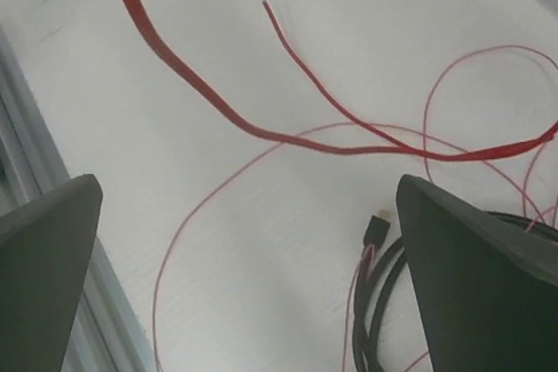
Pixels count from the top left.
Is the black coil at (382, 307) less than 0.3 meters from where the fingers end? yep
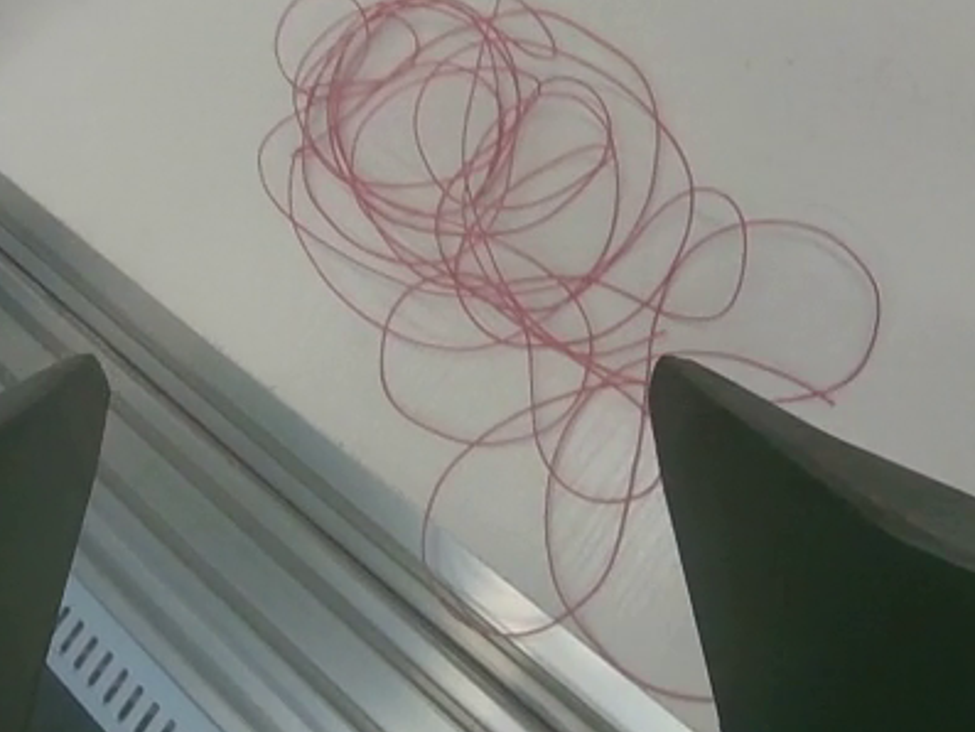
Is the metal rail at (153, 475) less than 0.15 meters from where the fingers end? nope
